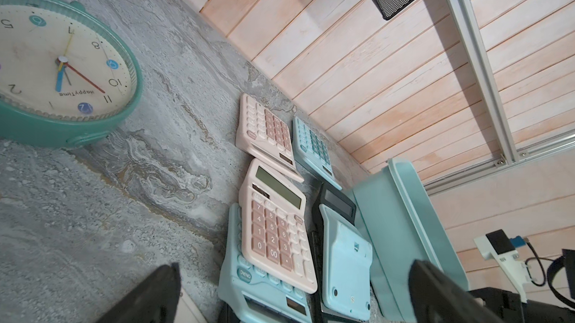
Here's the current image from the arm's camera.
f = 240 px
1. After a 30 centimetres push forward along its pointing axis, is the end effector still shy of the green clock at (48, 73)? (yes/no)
no
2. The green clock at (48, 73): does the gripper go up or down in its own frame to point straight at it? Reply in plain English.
For pointing at the green clock at (48, 73), the required vertical shift in the tool frame is up.
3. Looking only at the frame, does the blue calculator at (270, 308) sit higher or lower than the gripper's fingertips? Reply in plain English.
In the frame, the blue calculator at (270, 308) appears lower than the gripper's fingertips.
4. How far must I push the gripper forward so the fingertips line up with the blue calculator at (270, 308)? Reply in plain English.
Moving straight along its axis, the tool tip reaches the level of the blue calculator at (270, 308) after 7.5 centimetres.
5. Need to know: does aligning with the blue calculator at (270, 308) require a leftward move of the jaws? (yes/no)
yes
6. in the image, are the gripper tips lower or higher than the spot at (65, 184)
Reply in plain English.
The gripper tips are lower in the image.
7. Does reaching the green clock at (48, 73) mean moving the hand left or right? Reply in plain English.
The side of the gripper that the green clock at (48, 73) is on is the left.
